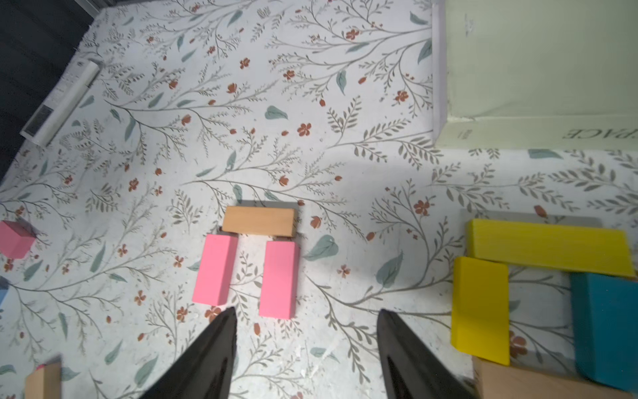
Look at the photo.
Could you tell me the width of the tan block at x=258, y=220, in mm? 25 mm
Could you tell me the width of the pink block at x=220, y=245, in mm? 32 mm
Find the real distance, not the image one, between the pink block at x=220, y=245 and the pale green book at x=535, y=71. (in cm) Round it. 30 cm
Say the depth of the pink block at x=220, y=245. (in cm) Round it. 22 cm
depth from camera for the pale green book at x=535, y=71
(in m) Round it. 0.17 m
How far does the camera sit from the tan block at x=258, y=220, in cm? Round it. 22 cm
